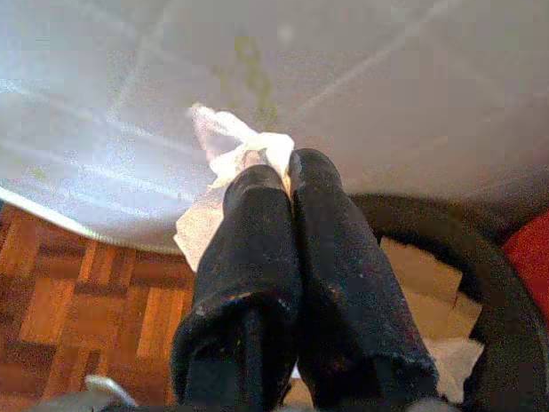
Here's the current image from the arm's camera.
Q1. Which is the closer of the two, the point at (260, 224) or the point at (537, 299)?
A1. the point at (260, 224)

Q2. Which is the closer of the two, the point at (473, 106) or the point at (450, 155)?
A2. the point at (473, 106)

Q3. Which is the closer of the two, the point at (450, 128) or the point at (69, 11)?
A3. the point at (69, 11)

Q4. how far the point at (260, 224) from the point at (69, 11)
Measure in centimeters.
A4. roughly 20.1 cm

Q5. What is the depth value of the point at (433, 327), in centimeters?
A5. roughly 43.5 cm

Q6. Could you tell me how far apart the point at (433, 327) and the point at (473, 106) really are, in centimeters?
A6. roughly 29.8 cm

